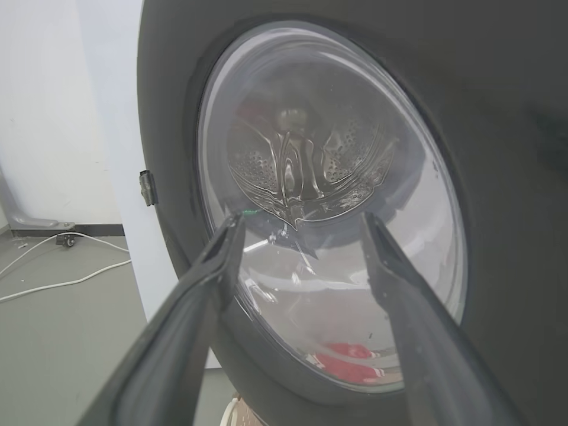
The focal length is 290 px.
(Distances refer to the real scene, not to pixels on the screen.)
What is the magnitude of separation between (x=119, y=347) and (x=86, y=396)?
0.119m

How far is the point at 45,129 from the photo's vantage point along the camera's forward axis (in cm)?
95.5

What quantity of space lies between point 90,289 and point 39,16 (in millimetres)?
786

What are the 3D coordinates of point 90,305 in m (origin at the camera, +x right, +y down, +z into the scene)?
(-0.535, 0.256, 0.840)

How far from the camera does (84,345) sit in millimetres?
722

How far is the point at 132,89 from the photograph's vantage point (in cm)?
37.1

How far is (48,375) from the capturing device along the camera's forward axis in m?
0.654

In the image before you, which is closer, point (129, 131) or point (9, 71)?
point (129, 131)

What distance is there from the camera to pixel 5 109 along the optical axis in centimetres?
92.1

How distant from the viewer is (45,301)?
2.807 ft

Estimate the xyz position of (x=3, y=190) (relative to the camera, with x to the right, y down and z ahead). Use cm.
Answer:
(-97.0, -7.9, 103.8)

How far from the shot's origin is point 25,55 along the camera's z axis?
33.41 inches

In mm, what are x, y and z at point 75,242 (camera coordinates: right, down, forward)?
(-766, 110, 1116)

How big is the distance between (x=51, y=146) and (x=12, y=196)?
0.265 m

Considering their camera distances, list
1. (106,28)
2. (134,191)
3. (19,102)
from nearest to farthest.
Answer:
(106,28) → (134,191) → (19,102)

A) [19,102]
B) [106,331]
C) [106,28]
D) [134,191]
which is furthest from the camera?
[19,102]

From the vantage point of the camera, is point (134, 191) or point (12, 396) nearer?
point (134, 191)

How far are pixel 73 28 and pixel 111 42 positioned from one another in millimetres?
664

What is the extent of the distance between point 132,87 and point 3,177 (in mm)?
1014

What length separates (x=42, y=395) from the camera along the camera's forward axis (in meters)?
0.613

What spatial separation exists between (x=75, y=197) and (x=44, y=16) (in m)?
0.569

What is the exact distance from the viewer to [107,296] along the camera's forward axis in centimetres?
87.6

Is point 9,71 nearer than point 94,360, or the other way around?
point 94,360
